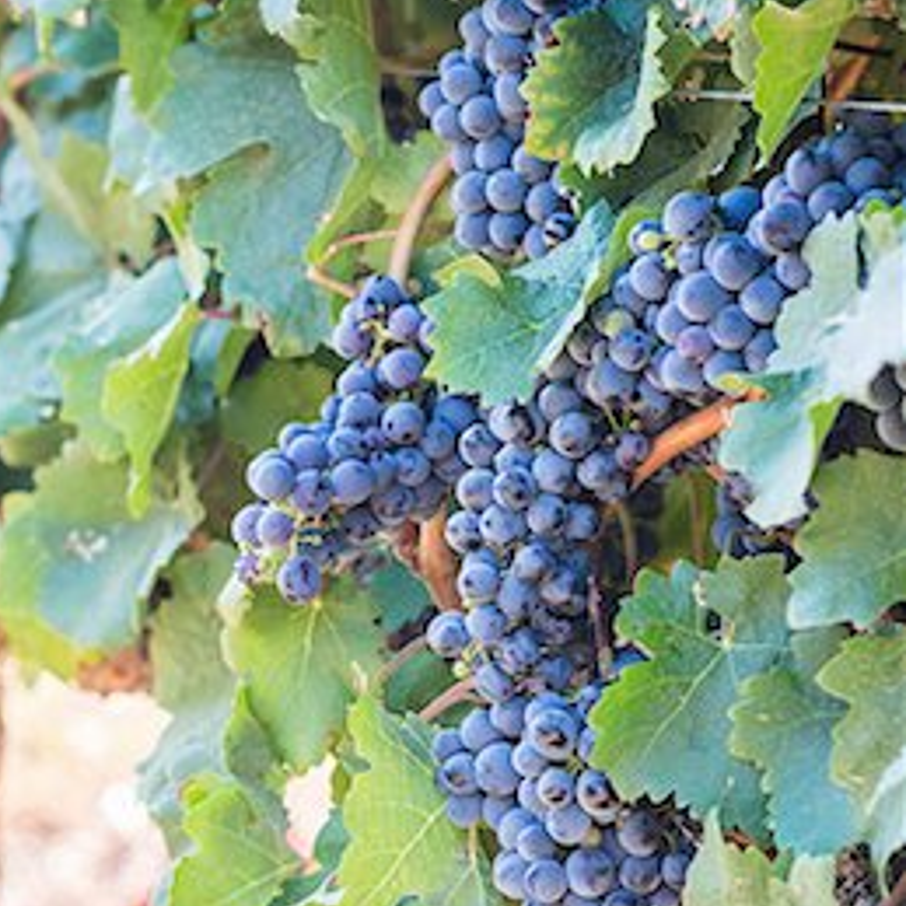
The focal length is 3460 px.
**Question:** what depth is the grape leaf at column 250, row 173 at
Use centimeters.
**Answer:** 103.0

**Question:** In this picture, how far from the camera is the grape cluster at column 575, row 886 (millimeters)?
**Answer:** 869

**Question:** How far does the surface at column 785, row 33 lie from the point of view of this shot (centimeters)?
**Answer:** 83.0

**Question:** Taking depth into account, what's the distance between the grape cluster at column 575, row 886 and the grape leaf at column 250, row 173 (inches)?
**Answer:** 10.7

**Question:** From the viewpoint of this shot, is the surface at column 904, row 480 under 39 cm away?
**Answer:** No.

